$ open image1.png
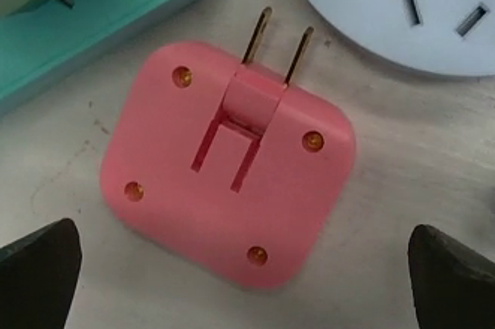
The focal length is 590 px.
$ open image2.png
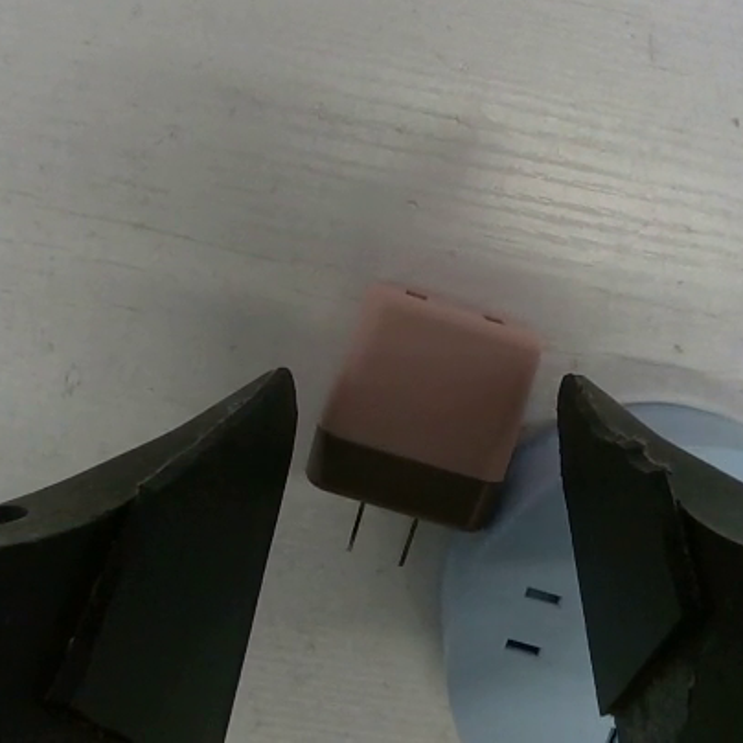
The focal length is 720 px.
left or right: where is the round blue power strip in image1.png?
right
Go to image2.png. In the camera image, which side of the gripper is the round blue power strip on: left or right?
right
